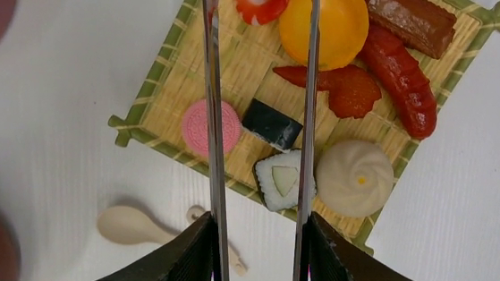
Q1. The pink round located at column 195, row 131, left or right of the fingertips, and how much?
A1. Left 0.051m.

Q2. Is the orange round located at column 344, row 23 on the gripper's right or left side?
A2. Right.

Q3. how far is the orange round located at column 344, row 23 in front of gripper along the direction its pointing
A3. 0.149m.

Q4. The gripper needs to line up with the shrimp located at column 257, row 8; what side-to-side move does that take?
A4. Left 0.003m.

